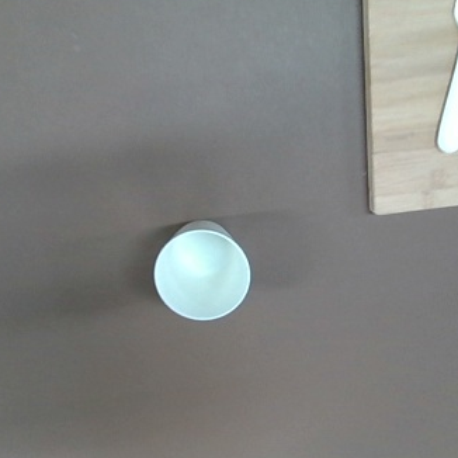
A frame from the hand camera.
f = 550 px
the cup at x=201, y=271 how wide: Approximately 8.4 cm.
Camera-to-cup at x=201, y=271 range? Approximately 50.5 cm.
